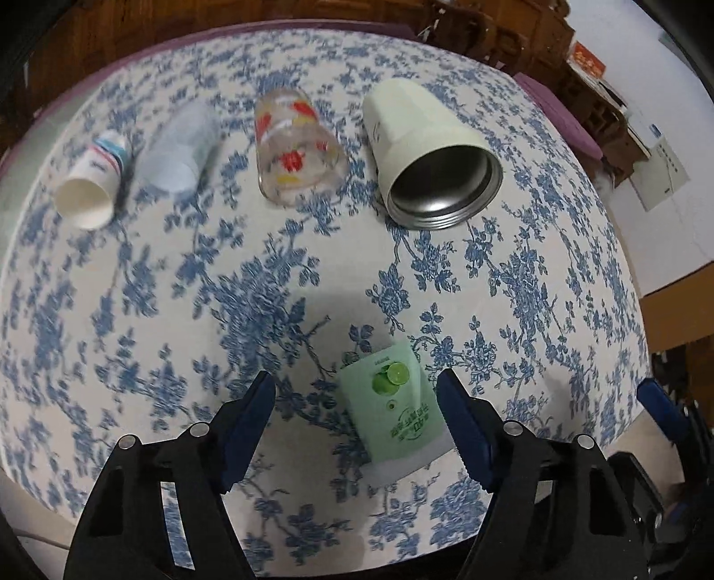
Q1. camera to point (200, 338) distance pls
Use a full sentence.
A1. Measured from the camera, point (200, 338) is 163 mm away.

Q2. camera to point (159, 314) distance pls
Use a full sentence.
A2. Measured from the camera, point (159, 314) is 161 mm away.

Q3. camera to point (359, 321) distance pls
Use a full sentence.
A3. Measured from the camera, point (359, 321) is 186 mm away.

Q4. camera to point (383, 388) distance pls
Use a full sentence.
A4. Measured from the camera, point (383, 388) is 128 mm away.

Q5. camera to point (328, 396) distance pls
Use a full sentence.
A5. Measured from the camera, point (328, 396) is 168 mm away.

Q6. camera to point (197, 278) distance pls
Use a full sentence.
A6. Measured from the camera, point (197, 278) is 174 mm away.

